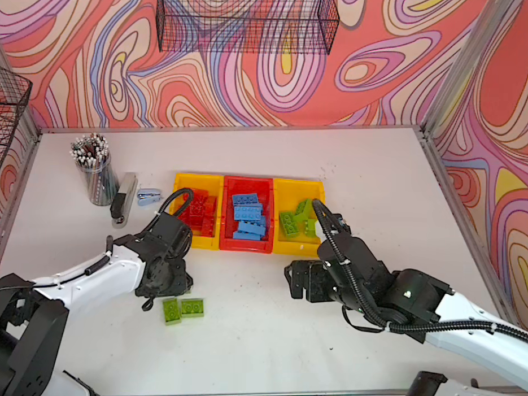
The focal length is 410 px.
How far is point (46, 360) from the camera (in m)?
0.46
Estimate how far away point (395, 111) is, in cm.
125.6
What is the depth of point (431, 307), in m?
0.53
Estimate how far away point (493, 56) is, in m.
1.02
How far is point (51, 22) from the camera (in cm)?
102.5
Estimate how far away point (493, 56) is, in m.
1.02
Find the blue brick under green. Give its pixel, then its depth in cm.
(253, 216), 99.8 cm
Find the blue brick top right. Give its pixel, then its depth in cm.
(244, 204), 104.6 cm
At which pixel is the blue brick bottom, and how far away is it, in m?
(250, 229), 0.977 m
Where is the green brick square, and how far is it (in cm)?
(188, 307), 87.6 cm
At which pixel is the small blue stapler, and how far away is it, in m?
(144, 198), 1.048 m
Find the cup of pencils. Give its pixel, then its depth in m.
(91, 152), 0.951 m
